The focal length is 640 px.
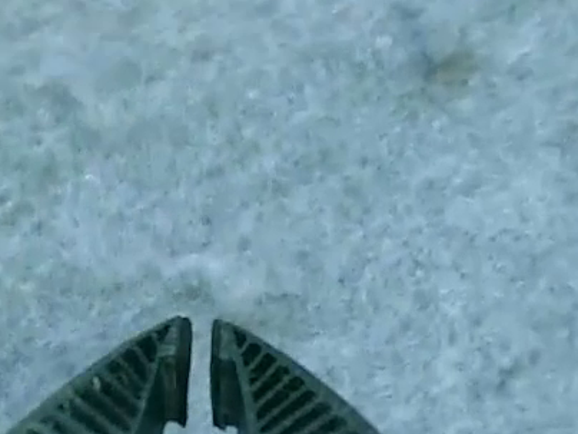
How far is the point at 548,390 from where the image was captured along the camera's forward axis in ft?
0.512

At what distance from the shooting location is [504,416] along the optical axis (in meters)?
0.154

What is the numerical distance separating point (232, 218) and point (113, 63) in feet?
0.179

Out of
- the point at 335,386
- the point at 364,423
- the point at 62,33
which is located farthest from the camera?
the point at 62,33

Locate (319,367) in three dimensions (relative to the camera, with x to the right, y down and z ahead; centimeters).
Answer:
(0.7, 3.6, 15.6)

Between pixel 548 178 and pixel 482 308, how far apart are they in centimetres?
3.8

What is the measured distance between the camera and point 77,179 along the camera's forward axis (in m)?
0.165

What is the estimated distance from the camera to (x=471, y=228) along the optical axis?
165 millimetres

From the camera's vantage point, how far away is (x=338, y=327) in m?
0.158

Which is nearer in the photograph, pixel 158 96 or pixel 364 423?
pixel 364 423

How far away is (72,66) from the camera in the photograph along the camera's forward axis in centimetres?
17.3

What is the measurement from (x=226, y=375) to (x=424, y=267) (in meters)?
0.069

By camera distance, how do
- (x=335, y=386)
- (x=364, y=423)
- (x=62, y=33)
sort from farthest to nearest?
(x=62, y=33), (x=335, y=386), (x=364, y=423)

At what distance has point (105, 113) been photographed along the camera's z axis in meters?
0.170

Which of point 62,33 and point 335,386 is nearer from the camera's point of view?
point 335,386

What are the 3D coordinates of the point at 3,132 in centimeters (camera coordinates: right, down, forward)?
(-7.6, -2.3, 16.8)

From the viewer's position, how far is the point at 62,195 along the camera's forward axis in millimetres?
164

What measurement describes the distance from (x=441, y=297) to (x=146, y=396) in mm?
85

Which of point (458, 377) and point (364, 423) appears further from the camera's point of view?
point (458, 377)

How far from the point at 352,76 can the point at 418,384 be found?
0.264 ft

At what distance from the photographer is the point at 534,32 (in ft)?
0.587

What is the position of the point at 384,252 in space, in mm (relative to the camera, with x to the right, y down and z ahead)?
(24, 9, 163)

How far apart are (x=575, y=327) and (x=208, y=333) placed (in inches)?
3.46
